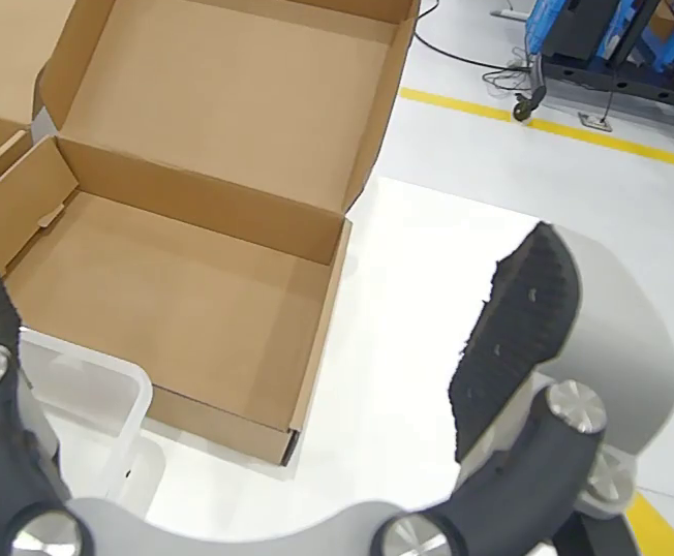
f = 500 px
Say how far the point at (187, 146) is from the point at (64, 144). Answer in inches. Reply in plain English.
Measured point to point, the point at (187, 146) and the point at (64, 144) are 5.2 inches apart.

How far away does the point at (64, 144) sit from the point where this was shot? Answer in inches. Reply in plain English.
The point at (64, 144) sits 17.8 inches from the camera.

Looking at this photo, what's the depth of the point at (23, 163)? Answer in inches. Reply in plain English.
The camera sees the point at (23, 163) at a depth of 16.4 inches.

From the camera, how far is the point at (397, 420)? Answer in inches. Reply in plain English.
Measured from the camera, the point at (397, 420) is 16.6 inches away.

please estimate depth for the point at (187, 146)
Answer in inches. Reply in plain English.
The point at (187, 146) appears at a camera distance of 17.7 inches.

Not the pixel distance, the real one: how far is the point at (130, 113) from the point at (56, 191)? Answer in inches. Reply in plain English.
The segment joining the point at (130, 113) and the point at (56, 191) has a length of 4.4 inches.

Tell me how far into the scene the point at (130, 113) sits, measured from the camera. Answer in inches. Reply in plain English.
The estimated depth of the point at (130, 113) from the camera is 17.7 inches.

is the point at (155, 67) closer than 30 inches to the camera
Yes

